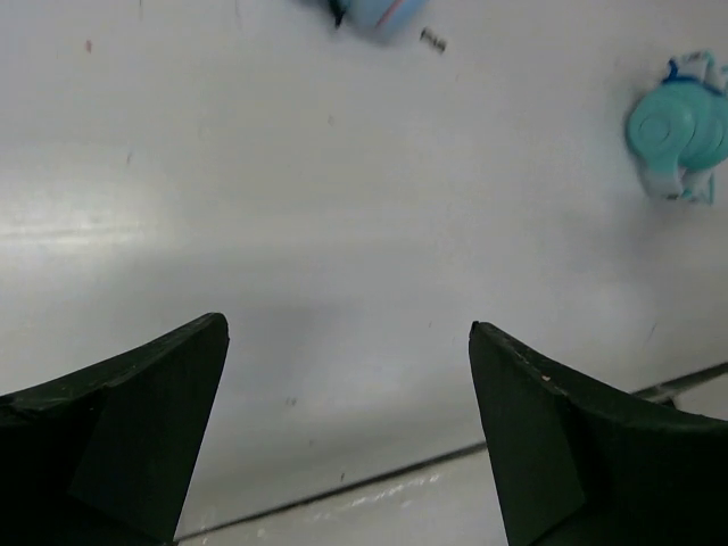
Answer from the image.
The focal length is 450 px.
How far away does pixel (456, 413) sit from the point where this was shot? About 423 millimeters.
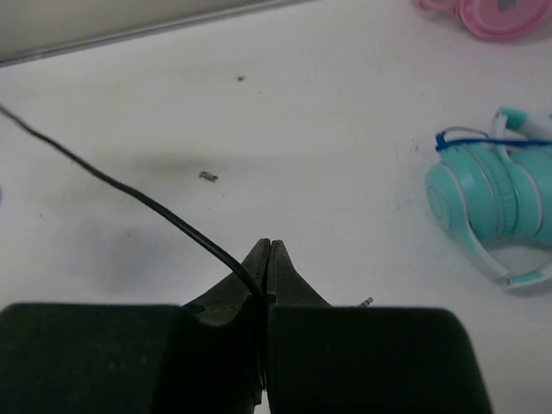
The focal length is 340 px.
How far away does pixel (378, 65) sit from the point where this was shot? About 452 millimeters.
